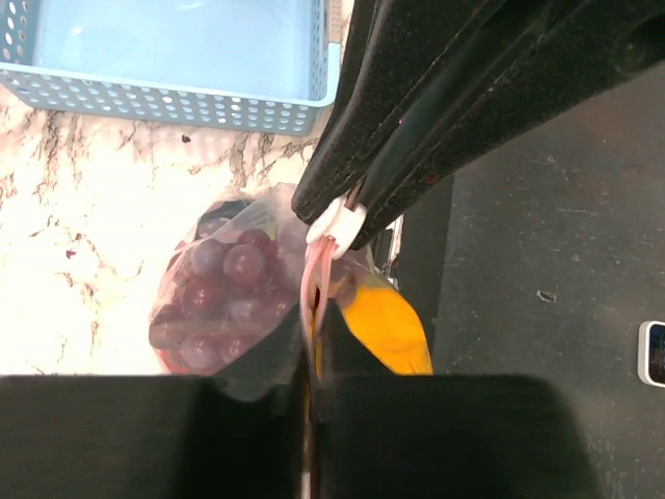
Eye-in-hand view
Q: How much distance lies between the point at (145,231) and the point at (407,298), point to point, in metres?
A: 0.272 meters
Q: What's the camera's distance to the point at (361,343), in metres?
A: 0.098 meters
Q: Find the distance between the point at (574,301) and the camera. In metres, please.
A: 0.483 meters
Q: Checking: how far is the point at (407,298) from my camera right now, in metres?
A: 0.437 meters
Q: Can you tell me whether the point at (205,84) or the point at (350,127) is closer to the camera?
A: the point at (350,127)
